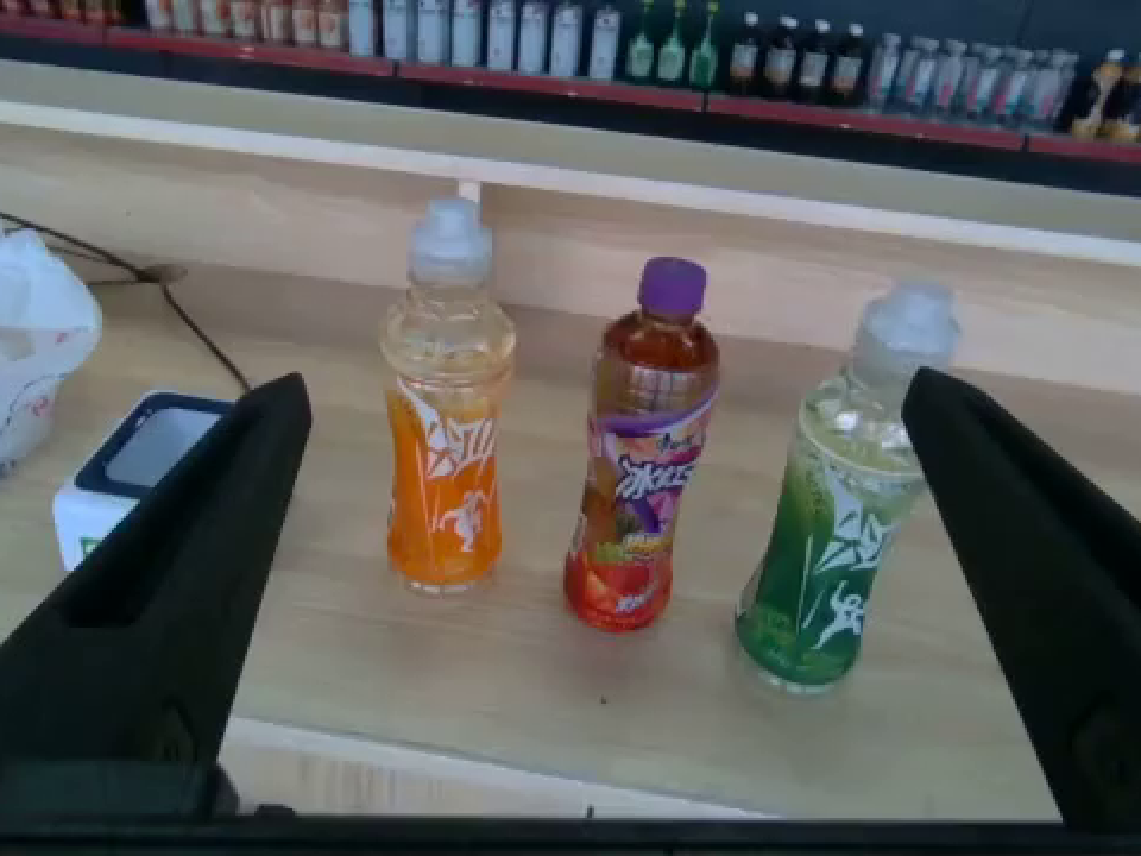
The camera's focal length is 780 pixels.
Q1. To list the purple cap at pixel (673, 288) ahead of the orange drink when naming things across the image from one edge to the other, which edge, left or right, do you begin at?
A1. right

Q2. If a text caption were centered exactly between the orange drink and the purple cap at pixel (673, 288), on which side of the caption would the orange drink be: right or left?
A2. left

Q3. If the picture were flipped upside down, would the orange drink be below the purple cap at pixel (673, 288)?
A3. no

